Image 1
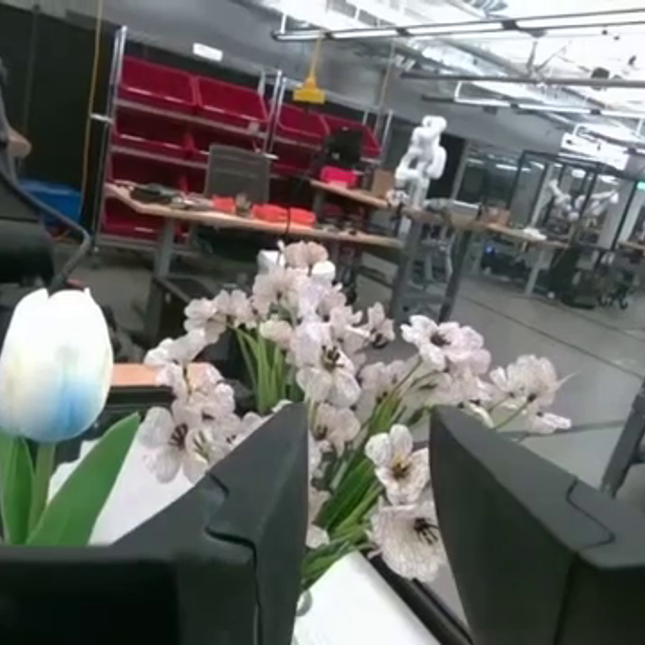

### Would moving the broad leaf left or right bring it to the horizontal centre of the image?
right

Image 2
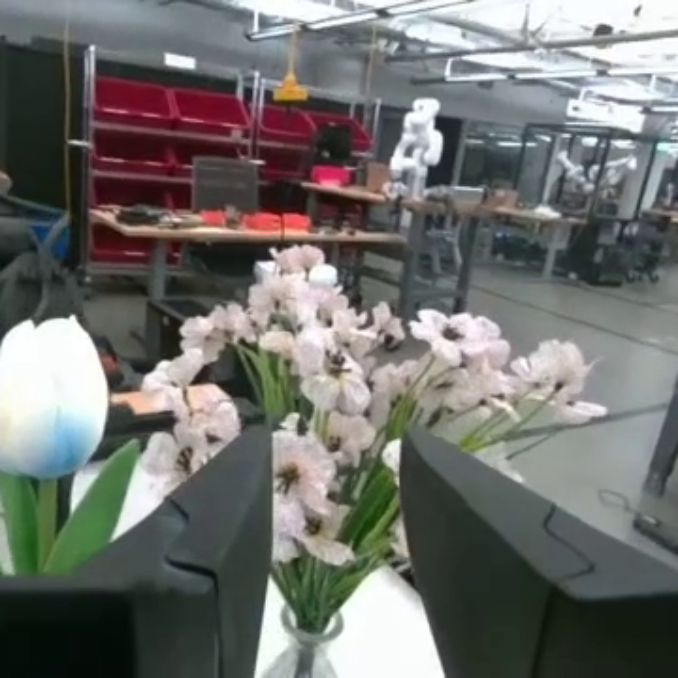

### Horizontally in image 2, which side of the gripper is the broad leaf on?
left

